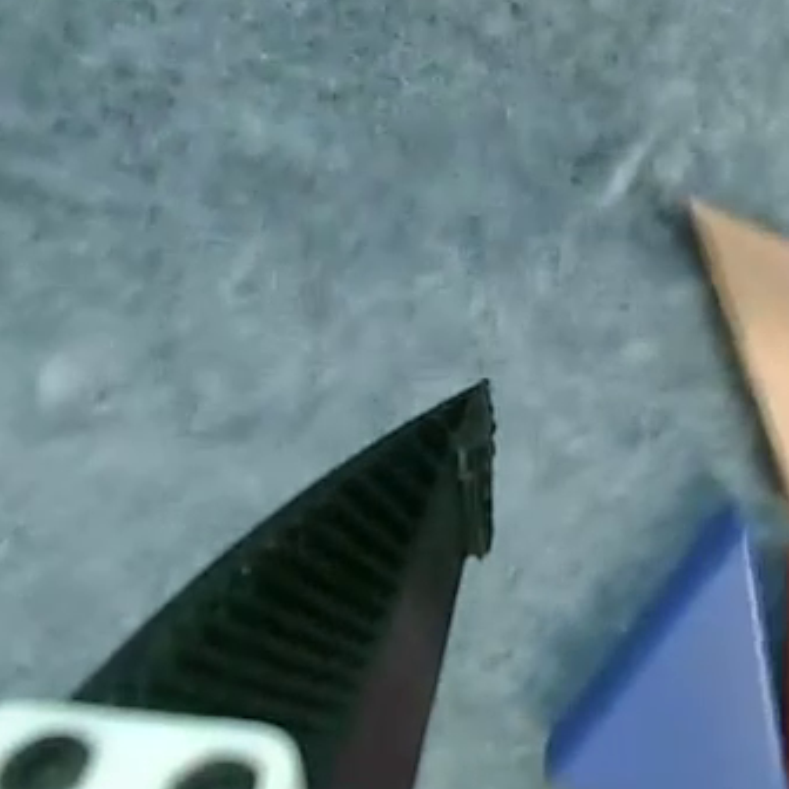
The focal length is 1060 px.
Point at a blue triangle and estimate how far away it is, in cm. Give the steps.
Location: (672, 740)
Opposite edges: (583, 693), (769, 668)
Size in the image = √((769 − 583)² + (693 − 668)²) = 188 px
Real size ≈ 2.7 cm
Distance = focal length × real size / size in the image = 1060 × 2.7 / 188 = 15.2 cm
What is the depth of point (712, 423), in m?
0.153
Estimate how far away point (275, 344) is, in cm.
15.1
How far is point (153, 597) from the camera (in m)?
0.159
